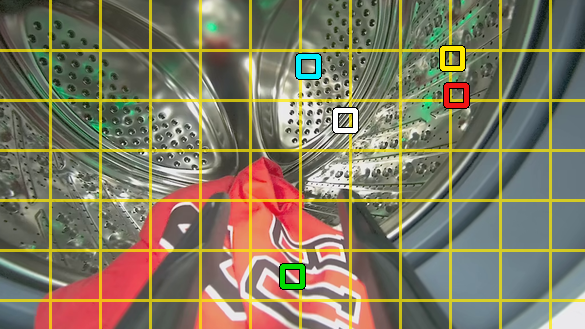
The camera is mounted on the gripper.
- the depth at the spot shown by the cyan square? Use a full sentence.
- The spot shown by the cyan square sits 39.8 centimeters from the camera.
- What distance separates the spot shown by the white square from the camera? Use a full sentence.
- In camera coordinates, the spot shown by the white square has a depth of 45.7 centimeters.
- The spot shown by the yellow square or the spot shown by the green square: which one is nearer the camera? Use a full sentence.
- Between the spot shown by the yellow square and the spot shown by the green square, the lens is nearest to the spot shown by the green square.
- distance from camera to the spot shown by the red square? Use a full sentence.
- From the viewpoint of this photo, the spot shown by the red square is 31.2 centimeters away.
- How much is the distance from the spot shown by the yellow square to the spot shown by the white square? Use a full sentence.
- A straight line from the spot shown by the yellow square to the spot shown by the white square would be 18.1 centimeters long.
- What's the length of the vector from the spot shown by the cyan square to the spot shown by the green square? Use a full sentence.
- Measured in 3D, the distance from the spot shown by the cyan square to the spot shown by the green square is 32.1 centimeters.
